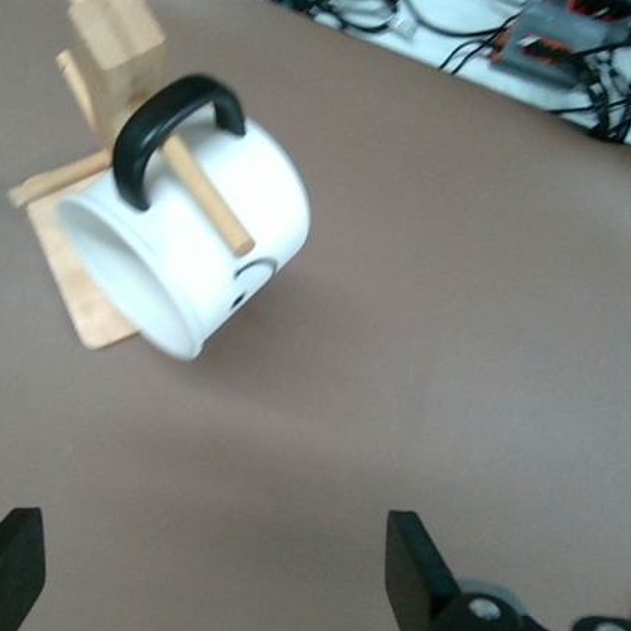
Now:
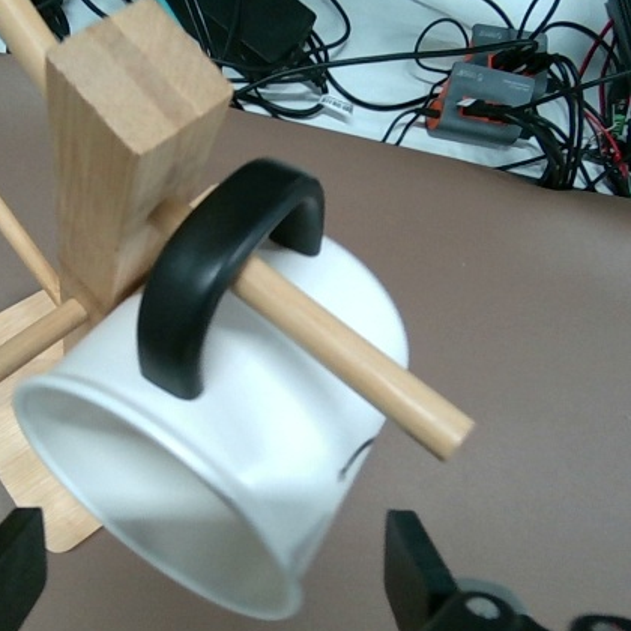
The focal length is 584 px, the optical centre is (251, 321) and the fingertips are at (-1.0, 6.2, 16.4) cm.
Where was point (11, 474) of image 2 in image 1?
[69, 283]
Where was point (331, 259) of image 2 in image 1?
[251, 143]
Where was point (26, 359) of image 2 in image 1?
[66, 184]
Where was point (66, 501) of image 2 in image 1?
[104, 310]
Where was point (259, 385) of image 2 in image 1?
[179, 211]
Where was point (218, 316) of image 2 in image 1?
[154, 165]
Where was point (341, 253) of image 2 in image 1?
[265, 141]
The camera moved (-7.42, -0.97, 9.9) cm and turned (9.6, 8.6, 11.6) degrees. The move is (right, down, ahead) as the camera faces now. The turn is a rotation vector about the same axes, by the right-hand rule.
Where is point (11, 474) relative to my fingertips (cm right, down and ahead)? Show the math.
In image 1: (69, 283)
Lens distortion: small
Corrected for the turn = (69, 283) rotated by (-9.6, -8.6, -11.6) degrees = (-28, 431)
Parallax in y = 431 − 474 = -43 px
Pixels from centre = 431 − 321 = 110 px
Depth = (focal length × move down − pixels from centre × move ahead) ÷ parallax = (584 × (-0.97) − 110 × 9.9) ÷ (-43) = (-566.48 − 1089) ÷ (-43) = -1655.48 ÷ (-43) = 38.5 cm
Right of the camera = (x − centre x) × depth ÷ focal length = (11 − 251) × 38.5 ÷ 584 = -15.8 cm
Down from the camera = (y − centre y) × depth ÷ focal length = (474 − 321) × 38.5 ÷ 584 = 10.1 cm
From the fingertips = (right, down, depth) − fingertips = (-15.8, 10.1, 38.5) − (-1.0, 6.2, 16.4) = (-14.8, 3.9, 22.1) cm
Between the fingers? no
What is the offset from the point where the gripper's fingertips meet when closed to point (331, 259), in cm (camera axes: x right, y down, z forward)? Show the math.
In image 1: (251, 143)
Lens distortion: small
Corrected for the turn = (251, 143) rotated by (-9.6, -8.6, -11.6) degrees = (139, 256)
Parallax in x = 139 − 331 = -192 px
Pixels from centre = 139 − 251 = -112 px
Depth = (focal length × move right − pixels from centre × move ahead) ÷ parallax = (584 × (-7.42) − (-112) × 9.9) ÷ (-192) = (-4333.28 − (-1108.8)) ÷ (-192) = -3224.48 ÷ (-192) = 16.8 cm
Right of the camera = (x − centre x) × depth ÷ focal length = (331 − 251) × 16.8 ÷ 584 = 2.3 cm
Down from the camera = (y − centre y) × depth ÷ focal length = (259 − 321) × 16.8 ÷ 584 = -1.8 cm
From the fingertips = (right, down, depth) − fingertips = (2.3, -1.8, 16.8) − (-1.0, 6.2, 16.4) = (3.3, -8.0, 0.4) cm
Between the fingers? no
